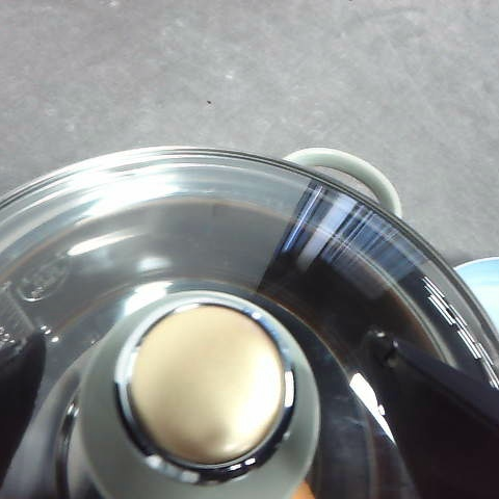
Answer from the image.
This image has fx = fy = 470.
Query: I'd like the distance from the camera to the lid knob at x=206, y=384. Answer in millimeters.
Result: 119 millimeters
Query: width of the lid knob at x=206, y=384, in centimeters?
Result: 3.9 centimeters
